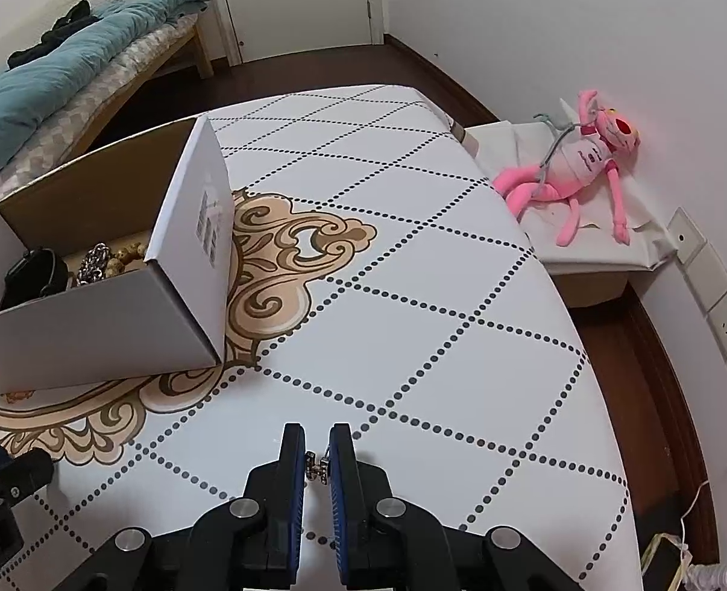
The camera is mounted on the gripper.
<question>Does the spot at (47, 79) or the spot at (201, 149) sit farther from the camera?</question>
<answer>The spot at (47, 79).</answer>
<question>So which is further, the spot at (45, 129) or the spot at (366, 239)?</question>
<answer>The spot at (45, 129).</answer>
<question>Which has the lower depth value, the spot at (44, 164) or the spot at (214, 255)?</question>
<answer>The spot at (214, 255).</answer>
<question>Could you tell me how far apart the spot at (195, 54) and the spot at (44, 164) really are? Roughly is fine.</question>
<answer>68 inches.</answer>
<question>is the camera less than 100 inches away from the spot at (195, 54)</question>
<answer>Yep.</answer>
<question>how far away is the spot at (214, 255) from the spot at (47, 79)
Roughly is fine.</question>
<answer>27 inches.</answer>
